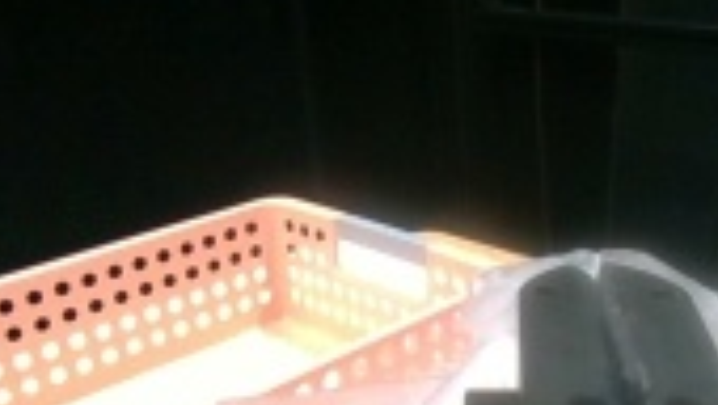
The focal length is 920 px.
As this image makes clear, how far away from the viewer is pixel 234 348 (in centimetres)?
58.4

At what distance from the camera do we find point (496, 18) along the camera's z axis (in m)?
1.534

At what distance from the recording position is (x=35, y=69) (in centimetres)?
132.1

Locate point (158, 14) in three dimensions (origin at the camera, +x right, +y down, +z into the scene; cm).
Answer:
(-27.7, -26.3, 142.7)

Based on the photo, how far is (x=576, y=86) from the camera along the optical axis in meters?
1.573

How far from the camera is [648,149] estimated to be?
161.0 cm

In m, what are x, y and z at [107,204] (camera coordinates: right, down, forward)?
(-0.353, 0.008, 1.417)

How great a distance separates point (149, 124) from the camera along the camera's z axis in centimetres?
144.7

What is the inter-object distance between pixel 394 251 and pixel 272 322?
0.129m

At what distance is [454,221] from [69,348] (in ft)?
3.950

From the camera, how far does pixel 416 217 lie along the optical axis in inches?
70.30

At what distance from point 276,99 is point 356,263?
1054 millimetres

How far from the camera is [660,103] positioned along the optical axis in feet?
5.265

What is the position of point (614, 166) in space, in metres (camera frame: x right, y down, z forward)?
(0.442, -0.064, 1.560)

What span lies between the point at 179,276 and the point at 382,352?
20.3 centimetres

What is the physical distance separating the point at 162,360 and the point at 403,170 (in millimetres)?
1207

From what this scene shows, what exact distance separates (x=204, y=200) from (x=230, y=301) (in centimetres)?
95.1

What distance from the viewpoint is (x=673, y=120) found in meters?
1.638
